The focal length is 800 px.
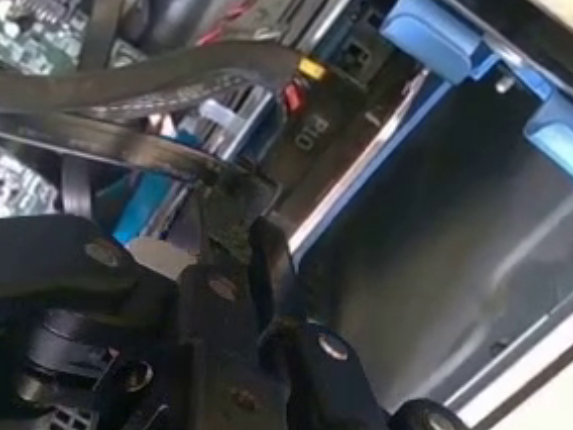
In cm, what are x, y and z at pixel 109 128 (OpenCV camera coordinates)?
(-3.0, -1.5, 13.4)

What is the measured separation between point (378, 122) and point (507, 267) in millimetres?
59

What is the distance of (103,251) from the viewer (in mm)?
108

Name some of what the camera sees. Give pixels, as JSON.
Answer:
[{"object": "black disk wire", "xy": [65, 97]}]

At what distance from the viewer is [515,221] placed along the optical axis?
0.660ft

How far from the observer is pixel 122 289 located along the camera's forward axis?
0.104m

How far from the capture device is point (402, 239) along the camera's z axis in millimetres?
249

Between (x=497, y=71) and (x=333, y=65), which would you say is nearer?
(x=333, y=65)

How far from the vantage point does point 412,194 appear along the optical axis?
25.9 centimetres

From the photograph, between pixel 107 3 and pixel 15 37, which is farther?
pixel 15 37

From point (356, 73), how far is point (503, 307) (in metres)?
0.068

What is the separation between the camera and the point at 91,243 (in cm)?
10.8

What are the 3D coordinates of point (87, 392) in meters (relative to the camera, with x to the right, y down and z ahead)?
(-0.027, 0.024, 0.104)

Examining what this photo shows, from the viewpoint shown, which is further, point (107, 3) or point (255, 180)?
point (107, 3)

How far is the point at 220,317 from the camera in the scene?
0.365 feet

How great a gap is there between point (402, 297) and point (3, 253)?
149 millimetres

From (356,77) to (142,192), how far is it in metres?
0.084

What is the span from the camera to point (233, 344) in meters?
0.106
